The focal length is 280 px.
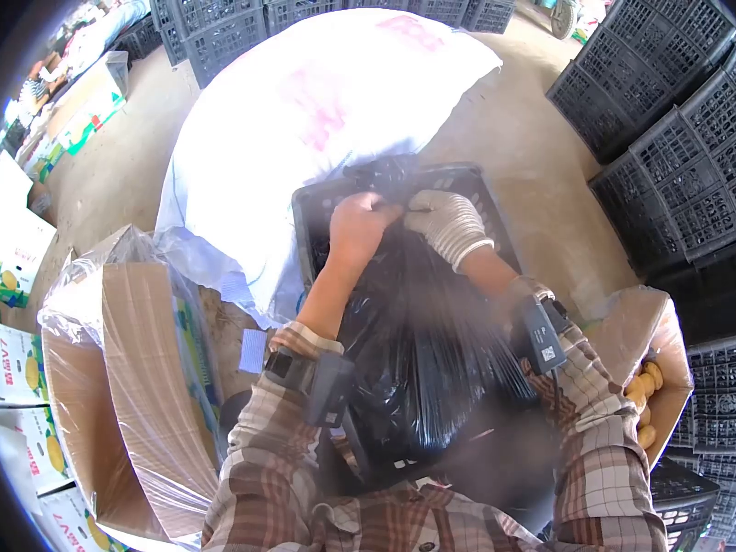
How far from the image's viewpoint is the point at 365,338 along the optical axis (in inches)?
15.68

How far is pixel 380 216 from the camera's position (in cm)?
32.4

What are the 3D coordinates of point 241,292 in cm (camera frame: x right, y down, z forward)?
(-31.3, 3.7, 64.9)

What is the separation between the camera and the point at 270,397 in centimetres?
23.5

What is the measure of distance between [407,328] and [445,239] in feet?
0.432

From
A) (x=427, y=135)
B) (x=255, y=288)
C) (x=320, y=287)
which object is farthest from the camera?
(x=427, y=135)

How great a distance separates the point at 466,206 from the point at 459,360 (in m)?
0.195

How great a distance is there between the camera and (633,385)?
0.414m

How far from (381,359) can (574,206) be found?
3.499 ft

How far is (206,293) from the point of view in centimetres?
66.3

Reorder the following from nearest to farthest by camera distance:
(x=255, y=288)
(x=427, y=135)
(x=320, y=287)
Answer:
(x=320, y=287)
(x=255, y=288)
(x=427, y=135)

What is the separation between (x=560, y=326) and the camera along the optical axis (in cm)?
22.9

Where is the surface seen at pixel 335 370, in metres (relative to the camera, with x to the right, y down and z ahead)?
(-0.030, 0.081, 0.235)

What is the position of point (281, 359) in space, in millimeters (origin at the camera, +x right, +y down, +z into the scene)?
(-85, 79, 257)

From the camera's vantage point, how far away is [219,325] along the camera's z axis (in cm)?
64.8

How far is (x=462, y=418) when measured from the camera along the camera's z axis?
1.111 feet

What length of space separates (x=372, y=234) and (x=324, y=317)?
0.106m

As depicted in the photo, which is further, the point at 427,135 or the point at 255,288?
the point at 427,135

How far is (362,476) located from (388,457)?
2.11 inches

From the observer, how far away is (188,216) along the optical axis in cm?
47.5

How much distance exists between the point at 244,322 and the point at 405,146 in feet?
1.863
